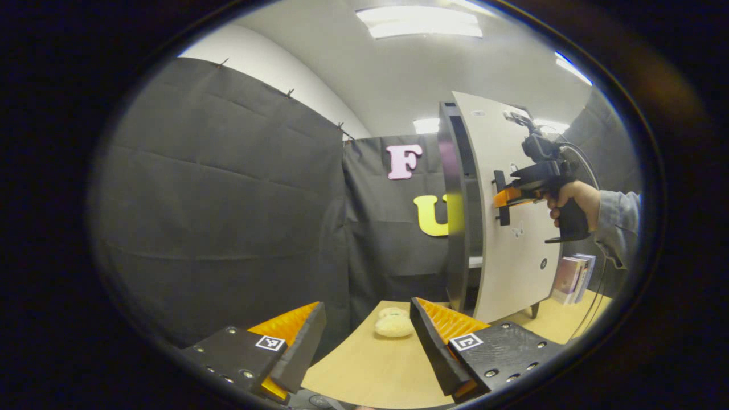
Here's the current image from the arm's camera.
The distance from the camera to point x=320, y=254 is 104.8 cm.
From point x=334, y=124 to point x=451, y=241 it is 132.6 cm.
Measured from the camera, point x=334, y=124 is 137.3 cm away.
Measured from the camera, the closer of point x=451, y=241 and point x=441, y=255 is point x=451, y=241.
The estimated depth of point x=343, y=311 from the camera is 109.4 cm.
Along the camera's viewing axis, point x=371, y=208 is 133.4 cm out.
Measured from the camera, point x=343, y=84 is 206.9 cm away.
